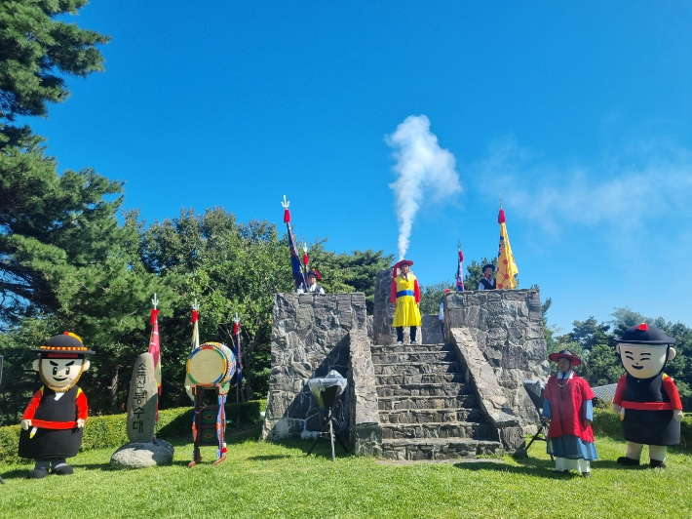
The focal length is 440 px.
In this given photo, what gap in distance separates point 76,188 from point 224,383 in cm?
840

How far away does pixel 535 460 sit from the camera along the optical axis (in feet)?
22.5

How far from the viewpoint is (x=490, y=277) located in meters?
13.5

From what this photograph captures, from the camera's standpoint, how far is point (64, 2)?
505 inches

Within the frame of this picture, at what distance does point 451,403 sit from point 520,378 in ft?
8.75

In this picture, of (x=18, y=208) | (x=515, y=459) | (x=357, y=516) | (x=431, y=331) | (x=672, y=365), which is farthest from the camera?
(x=672, y=365)

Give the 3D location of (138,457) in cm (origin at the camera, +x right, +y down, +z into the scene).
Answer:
(-338, 322, 726)

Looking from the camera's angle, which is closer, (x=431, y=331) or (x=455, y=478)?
(x=455, y=478)

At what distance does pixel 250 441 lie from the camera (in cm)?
954

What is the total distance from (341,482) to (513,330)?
6.14 meters

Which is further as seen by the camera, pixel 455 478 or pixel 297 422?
pixel 297 422

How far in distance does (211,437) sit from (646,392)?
6762 mm

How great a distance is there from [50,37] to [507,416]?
14.0 m

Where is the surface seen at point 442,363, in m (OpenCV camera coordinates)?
(1.99, 2.15, 9.20)

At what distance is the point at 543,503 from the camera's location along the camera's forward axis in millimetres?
4680

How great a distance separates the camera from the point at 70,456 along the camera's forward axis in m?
7.09

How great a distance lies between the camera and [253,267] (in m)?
19.6

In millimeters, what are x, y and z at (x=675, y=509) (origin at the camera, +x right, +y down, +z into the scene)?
(3431, 2600, 4625)

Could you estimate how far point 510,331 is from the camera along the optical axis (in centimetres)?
1015

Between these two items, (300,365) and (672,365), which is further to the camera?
(672,365)

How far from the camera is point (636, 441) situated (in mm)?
6480

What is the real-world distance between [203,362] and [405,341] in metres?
5.82

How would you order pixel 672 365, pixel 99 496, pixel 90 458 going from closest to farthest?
pixel 99 496
pixel 90 458
pixel 672 365
